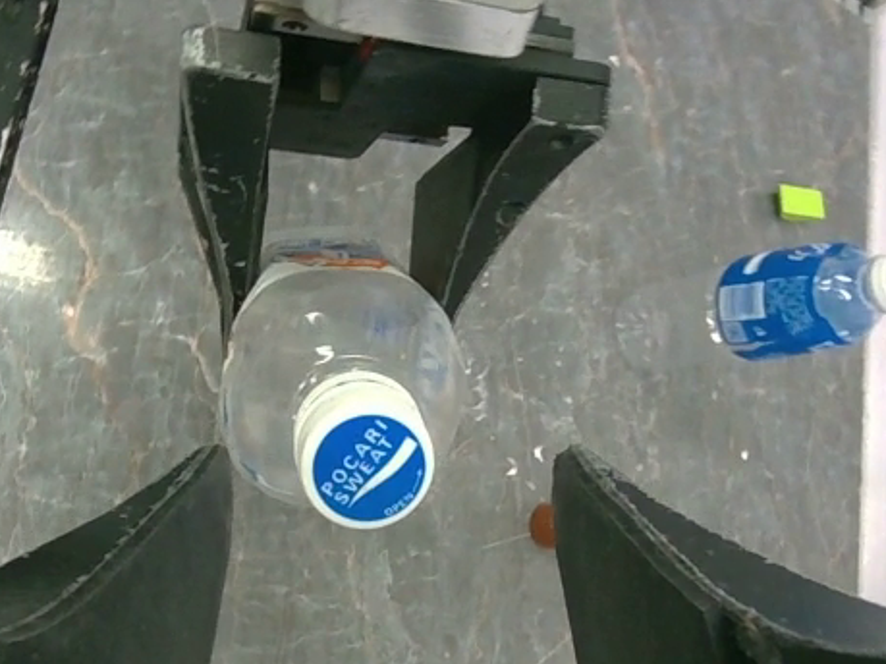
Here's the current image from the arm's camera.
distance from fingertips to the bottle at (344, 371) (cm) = 6
